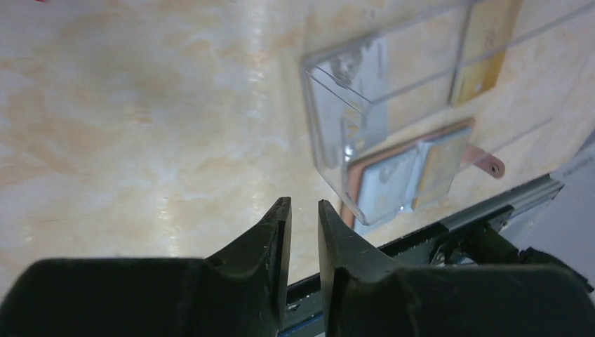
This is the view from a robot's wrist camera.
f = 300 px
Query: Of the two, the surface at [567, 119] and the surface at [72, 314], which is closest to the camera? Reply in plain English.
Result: I'd say the surface at [72, 314].
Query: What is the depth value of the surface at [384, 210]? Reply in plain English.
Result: 31.0cm from the camera.
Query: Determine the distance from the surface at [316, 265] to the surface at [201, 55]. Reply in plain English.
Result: It's about 25.1cm.
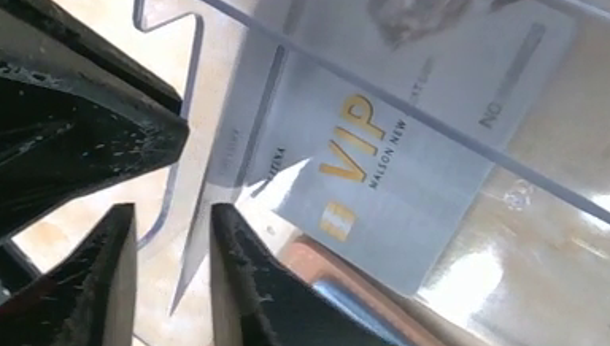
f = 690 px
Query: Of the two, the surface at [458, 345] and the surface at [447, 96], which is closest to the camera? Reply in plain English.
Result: I'd say the surface at [447, 96].
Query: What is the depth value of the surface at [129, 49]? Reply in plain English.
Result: 20.9cm from the camera.
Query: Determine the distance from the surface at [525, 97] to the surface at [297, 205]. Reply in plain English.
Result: It's about 7.4cm.
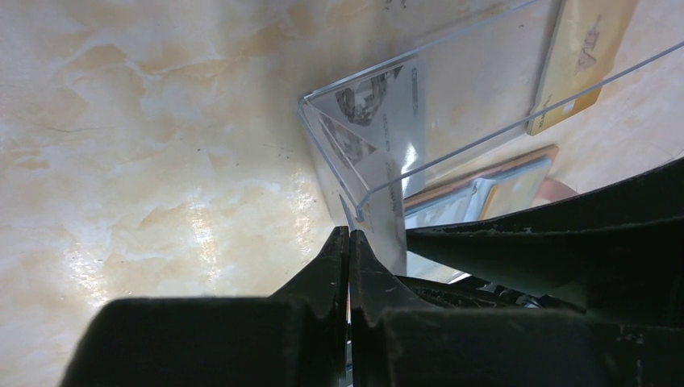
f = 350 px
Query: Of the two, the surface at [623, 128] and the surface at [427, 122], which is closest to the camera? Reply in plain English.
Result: I'd say the surface at [427, 122].
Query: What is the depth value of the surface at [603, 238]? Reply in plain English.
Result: 9.8cm from the camera.
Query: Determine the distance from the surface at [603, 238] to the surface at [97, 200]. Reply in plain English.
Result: It's about 17.5cm.
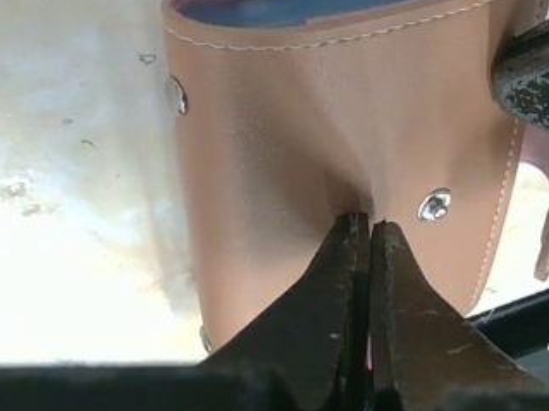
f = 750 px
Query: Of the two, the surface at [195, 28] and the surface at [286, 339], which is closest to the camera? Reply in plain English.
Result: I'd say the surface at [286, 339].
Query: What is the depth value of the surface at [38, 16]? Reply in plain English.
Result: 12.8cm from the camera.
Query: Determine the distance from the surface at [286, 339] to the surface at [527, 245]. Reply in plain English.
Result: It's about 14.7cm.
